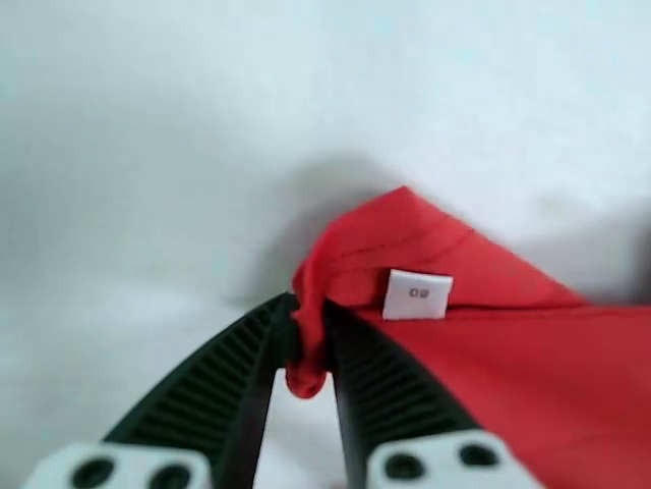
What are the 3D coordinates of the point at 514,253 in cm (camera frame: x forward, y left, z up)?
(12.1, -4.9, -0.2)

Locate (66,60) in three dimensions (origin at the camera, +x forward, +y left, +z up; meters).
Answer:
(0.099, 0.056, 0.039)

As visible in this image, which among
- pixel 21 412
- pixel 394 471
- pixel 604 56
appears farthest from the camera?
pixel 21 412

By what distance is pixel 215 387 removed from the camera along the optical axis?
94mm

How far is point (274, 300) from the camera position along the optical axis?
12.4 cm

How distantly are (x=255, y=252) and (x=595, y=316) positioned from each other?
0.095 meters

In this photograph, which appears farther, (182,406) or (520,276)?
(520,276)

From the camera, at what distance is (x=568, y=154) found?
0.109 m

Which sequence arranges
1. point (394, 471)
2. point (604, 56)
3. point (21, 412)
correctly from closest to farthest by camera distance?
1. point (394, 471)
2. point (604, 56)
3. point (21, 412)

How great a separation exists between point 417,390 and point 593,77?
78 millimetres

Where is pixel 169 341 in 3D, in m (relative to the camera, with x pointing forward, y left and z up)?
(0.131, 0.045, -0.028)

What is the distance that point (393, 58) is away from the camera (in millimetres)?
99

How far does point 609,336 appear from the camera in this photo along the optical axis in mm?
131

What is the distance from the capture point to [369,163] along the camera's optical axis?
110mm

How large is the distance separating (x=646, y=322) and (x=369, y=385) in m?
0.088

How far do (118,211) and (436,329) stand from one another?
90 millimetres

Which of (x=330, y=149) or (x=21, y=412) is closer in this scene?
(x=330, y=149)

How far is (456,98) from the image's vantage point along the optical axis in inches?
4.07

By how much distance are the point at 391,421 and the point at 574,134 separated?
0.253 ft

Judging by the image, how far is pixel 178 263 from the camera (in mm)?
121

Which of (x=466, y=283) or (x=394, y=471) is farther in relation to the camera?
(x=466, y=283)

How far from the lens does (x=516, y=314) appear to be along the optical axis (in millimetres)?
128
